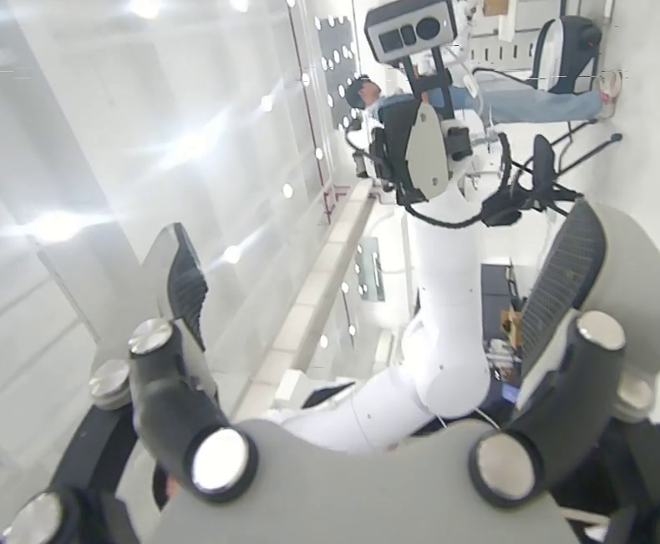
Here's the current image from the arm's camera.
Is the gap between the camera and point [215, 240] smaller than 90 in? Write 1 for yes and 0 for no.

0

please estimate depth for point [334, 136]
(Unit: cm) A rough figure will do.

It's about 674 cm away.

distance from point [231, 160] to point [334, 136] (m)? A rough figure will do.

It comes to 2.49 m.

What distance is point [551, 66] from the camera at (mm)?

Estimated at 2221 mm.

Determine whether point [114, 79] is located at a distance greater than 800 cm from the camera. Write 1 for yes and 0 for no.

0

